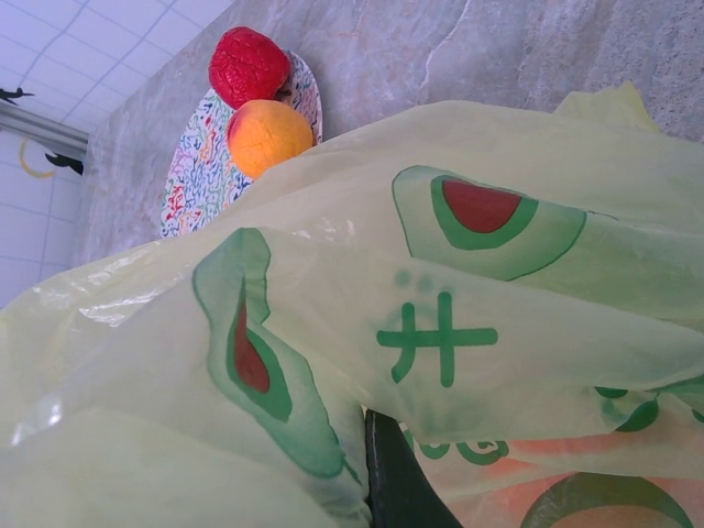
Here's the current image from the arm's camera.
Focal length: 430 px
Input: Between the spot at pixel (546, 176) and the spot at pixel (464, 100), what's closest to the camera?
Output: The spot at pixel (546, 176)
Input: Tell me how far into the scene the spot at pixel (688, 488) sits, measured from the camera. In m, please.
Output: 0.154 m
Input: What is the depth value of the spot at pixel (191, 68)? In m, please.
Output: 0.538 m
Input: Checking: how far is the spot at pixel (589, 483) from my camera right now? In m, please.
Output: 0.168 m
